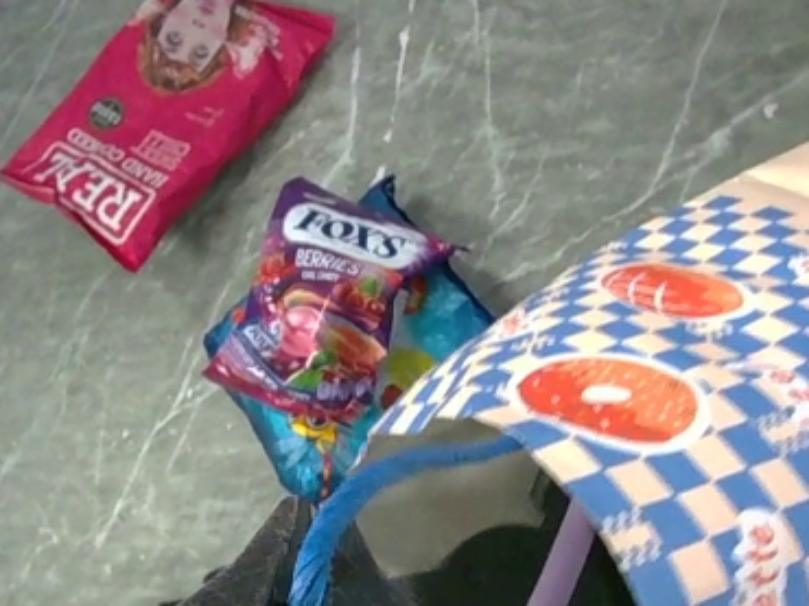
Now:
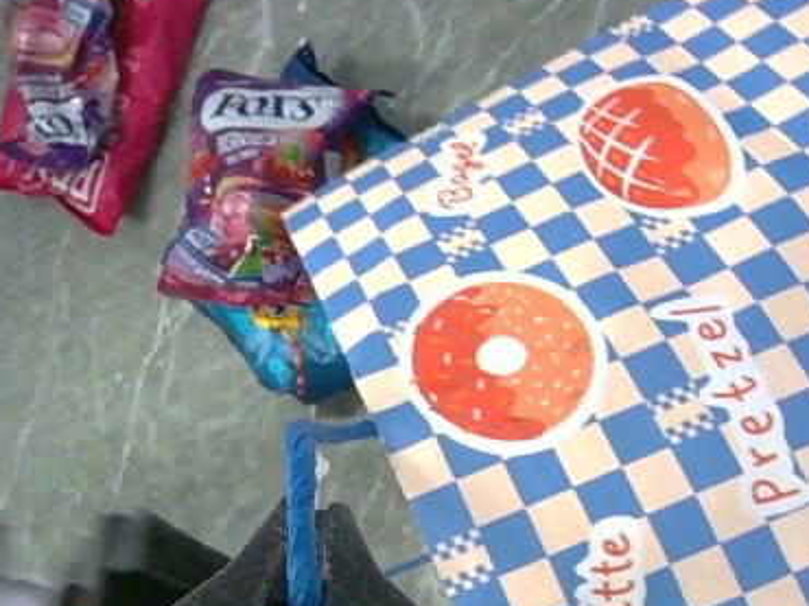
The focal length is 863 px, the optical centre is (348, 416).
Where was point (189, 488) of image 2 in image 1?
[178, 561]
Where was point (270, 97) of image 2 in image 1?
[355, 225]
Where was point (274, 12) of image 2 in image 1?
[359, 133]
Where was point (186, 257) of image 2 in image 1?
[242, 352]
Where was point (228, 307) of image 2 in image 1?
[269, 407]
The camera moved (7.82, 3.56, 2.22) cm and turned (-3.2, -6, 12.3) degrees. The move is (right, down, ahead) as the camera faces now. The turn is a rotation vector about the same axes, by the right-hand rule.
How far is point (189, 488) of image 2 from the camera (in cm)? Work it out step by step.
Same point in image 1: (178, 561)
Lens distortion: small
With the camera's turn undone = (178, 561) rotated by (3.2, 6, -12.3) degrees = (299, 533)
Disparity in x = 299 - 189 = 110 px
Pixels from centre = 299 - 348 = -49 px
Depth = (focal length * move right - pixels from centre * move ahead) / disparity = (863 * 7.82 - (-49) * 2.22) / 110 = (6748.66 - (-108.78)) / 110 = 6857.44 / 110 = 62.3 cm
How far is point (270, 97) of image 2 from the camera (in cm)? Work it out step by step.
Same point in image 1: (355, 225)
Lens distortion: small
With the camera's turn undone = (355, 225) rotated by (3.2, 6, -12.3) degrees = (399, 166)
Disparity in x = 399 - 270 = 129 px
Pixels from centre = 399 - 348 = 51 px
Depth = (focal length * move right - pixels from centre * move ahead) / disparity = (863 * 7.82 - 51 * 2.22) / 129 = (6748.66 - 113.22) / 129 = 6635.44 / 129 = 51.4 cm
